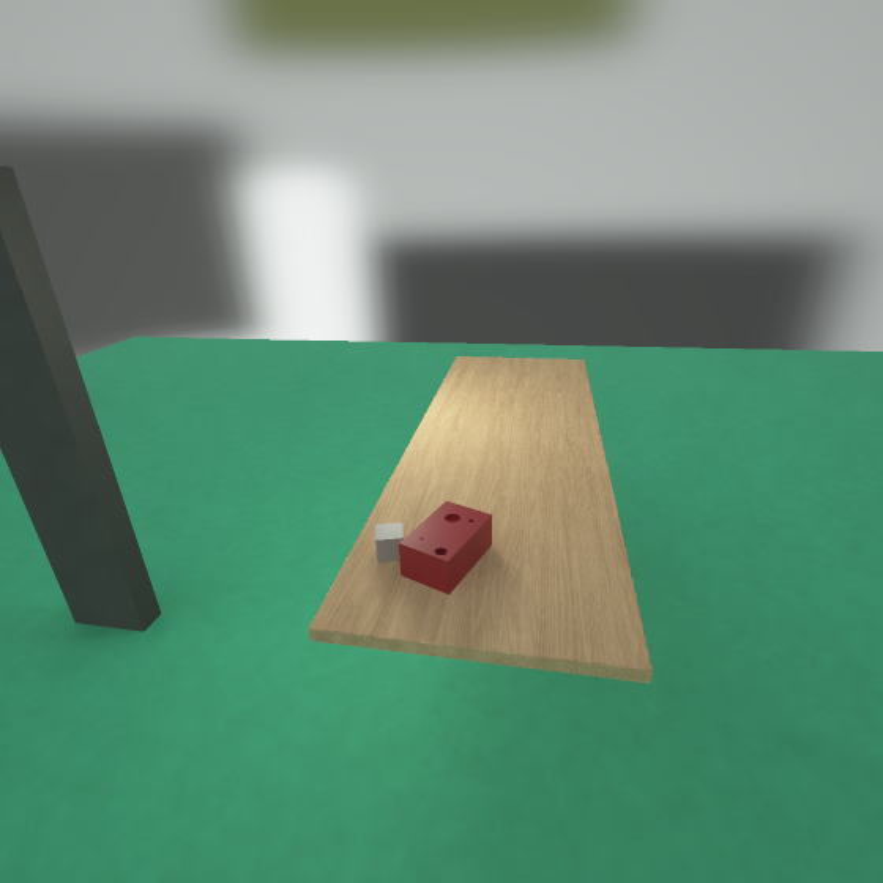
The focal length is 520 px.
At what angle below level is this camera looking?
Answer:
25°
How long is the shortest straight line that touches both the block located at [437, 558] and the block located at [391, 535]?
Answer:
2.0 cm
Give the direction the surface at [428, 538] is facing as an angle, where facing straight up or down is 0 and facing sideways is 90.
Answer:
0°
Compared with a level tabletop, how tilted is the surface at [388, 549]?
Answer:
90°
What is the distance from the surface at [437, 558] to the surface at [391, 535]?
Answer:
13.5 cm
